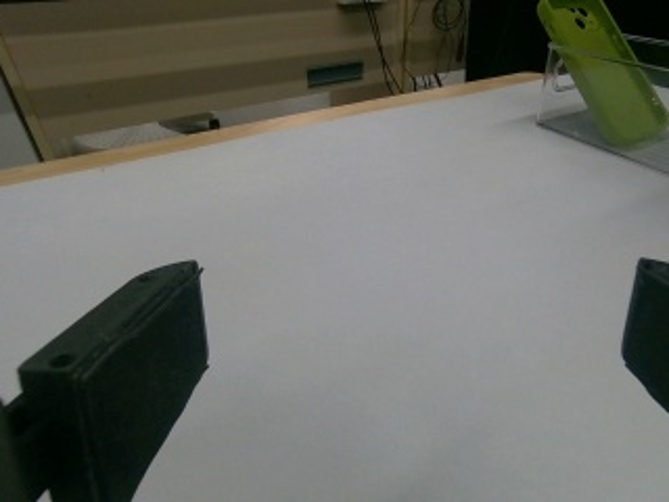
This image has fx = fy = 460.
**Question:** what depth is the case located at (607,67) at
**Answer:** 34.9 centimeters

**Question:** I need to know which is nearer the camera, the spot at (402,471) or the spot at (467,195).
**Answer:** The spot at (402,471)

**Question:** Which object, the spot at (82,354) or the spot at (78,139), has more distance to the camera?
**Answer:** The spot at (78,139)

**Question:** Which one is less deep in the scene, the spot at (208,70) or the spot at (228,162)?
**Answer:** The spot at (228,162)

